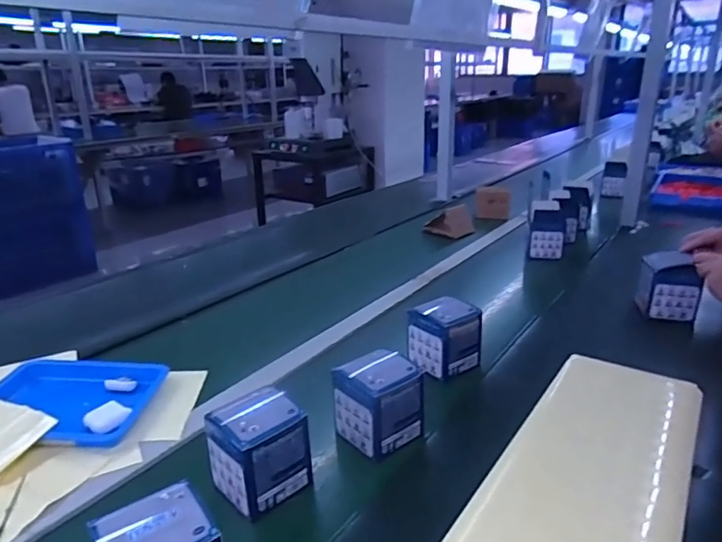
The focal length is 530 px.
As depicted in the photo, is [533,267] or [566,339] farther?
[533,267]

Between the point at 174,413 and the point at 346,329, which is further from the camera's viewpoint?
the point at 346,329

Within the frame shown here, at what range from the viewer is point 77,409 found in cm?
72.2

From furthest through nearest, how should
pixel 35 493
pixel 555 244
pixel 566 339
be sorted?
pixel 555 244 → pixel 566 339 → pixel 35 493

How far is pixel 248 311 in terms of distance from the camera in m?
1.071

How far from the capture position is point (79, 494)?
22.65 inches

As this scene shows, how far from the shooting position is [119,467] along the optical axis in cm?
61.6

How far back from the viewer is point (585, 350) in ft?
3.106

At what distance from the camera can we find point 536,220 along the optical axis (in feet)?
4.201

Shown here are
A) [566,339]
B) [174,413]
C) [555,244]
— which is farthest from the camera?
[555,244]

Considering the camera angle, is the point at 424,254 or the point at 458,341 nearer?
the point at 458,341

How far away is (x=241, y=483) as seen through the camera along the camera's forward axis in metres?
0.537

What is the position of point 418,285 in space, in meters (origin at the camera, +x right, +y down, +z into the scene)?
(0.130, 0.033, 1.188)

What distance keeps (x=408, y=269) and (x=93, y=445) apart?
2.563 feet

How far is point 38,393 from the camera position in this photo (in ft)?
2.406

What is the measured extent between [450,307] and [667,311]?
0.439m

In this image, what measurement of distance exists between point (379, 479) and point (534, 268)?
86.9cm

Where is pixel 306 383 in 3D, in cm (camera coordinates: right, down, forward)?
(-8.8, 18.1, 84.7)

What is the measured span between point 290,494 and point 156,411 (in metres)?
0.247

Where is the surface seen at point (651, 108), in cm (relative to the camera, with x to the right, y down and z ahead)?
(80.0, -44.6, 144.9)

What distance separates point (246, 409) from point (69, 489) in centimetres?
22.2

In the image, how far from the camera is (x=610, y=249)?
155.0 centimetres

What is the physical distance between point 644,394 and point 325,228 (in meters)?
2.016
